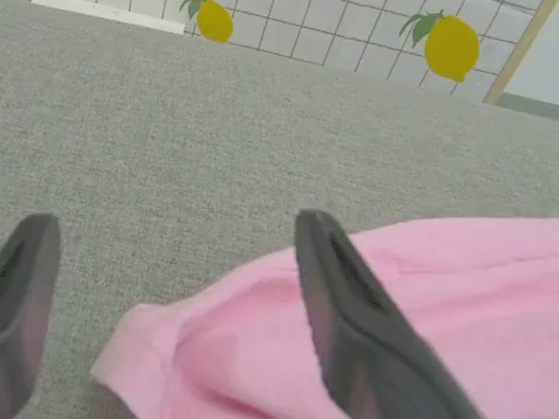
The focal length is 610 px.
Q: the depth at the spot at pixel (17, 53)? A rough figure will do.
A: 28cm
Q: I'm checking: the spot at pixel (135, 264) further than 30cm from the camera?
A: no
Q: Is the spot at pixel (86, 324) farther from the camera than the spot at pixel (409, 269), or is it the other way around?
A: the spot at pixel (409, 269)
Q: Which object has the greater depth, the spot at pixel (67, 337) or the spot at pixel (558, 331)?
A: the spot at pixel (558, 331)
Q: what depth is the spot at pixel (298, 402) at
A rough figure will do.
A: 17cm
Q: Find the real distance, not the image one, between the spot at pixel (558, 331) and the spot at pixel (409, 269). A rough figure will do.
A: 5cm
